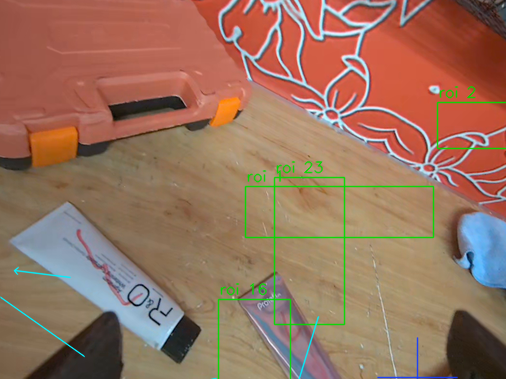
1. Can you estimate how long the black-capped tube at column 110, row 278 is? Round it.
16 cm
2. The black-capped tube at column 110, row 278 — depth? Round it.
26 cm
